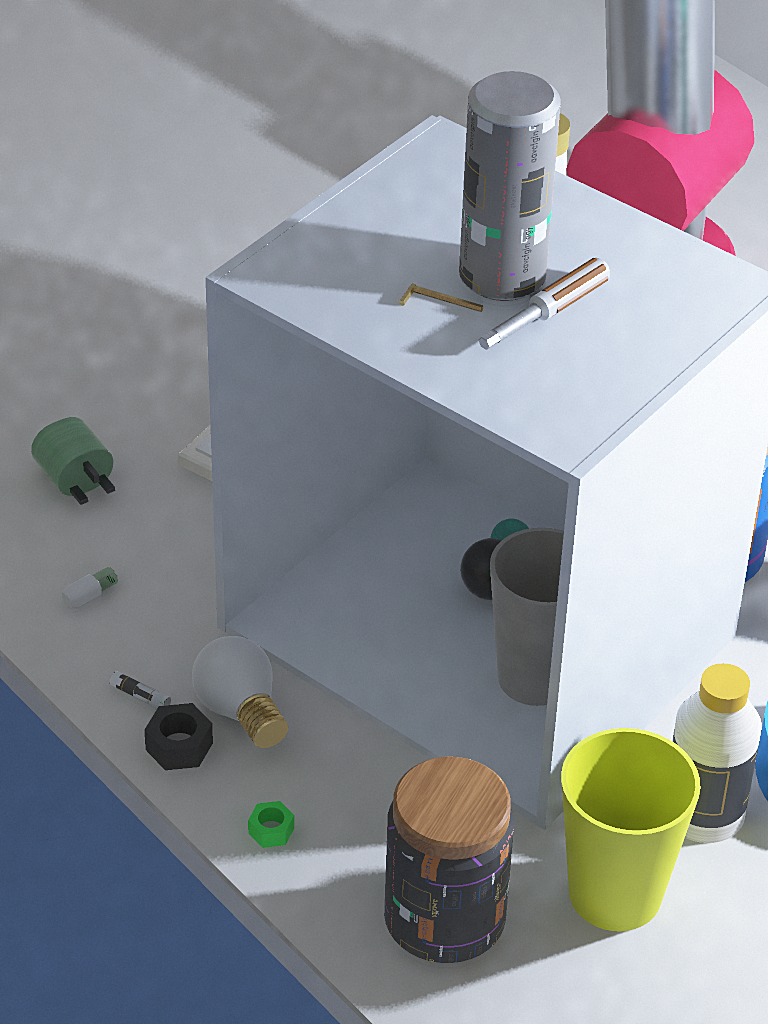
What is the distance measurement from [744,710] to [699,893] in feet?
0.405

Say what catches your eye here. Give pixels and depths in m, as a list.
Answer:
- bulb (240, 687): 1.661 m
- battery (139, 690): 1.701 m

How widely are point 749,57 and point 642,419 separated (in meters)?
0.879

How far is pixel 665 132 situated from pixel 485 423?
520mm

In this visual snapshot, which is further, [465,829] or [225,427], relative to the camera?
[225,427]

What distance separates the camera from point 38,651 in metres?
1.738

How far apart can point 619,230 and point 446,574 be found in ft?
1.031

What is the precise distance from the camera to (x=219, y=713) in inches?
66.21

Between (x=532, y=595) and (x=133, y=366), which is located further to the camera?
(x=133, y=366)

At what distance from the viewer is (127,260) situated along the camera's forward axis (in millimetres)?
2050

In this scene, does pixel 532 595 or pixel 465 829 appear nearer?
pixel 465 829

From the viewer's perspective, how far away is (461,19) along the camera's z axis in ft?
7.594

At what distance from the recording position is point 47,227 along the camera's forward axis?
207.9 centimetres

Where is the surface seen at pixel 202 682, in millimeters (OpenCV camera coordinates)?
(-119, 112, 1671)

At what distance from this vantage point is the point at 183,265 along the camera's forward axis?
2.047m

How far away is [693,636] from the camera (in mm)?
1694

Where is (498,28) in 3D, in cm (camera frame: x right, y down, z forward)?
(10.3, -43.7, 230.5)

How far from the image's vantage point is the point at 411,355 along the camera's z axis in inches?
58.97
